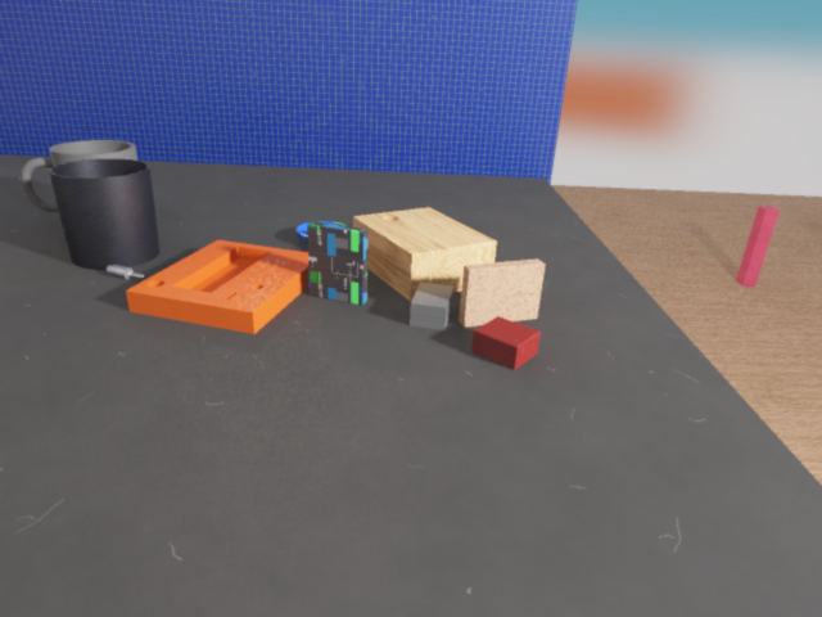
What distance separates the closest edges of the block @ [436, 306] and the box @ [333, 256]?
0.05 meters
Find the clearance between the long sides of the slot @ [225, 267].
0.04 meters
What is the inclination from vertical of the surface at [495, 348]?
0°
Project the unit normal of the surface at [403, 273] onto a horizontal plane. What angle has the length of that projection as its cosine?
0°
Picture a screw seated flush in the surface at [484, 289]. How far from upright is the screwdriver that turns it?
90°
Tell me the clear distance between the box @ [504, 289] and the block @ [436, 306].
0.01 meters
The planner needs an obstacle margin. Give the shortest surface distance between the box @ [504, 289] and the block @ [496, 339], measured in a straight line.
0.02 meters
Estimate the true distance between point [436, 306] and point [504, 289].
0.06 meters
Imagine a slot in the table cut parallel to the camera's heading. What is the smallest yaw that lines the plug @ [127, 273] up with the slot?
69°
